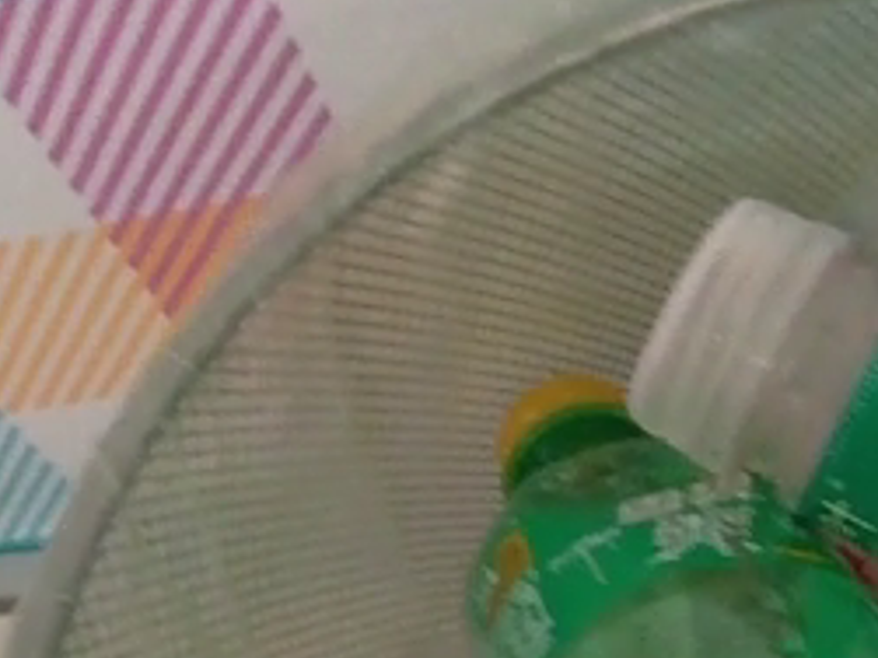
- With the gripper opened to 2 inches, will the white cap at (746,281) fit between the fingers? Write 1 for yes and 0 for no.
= 1
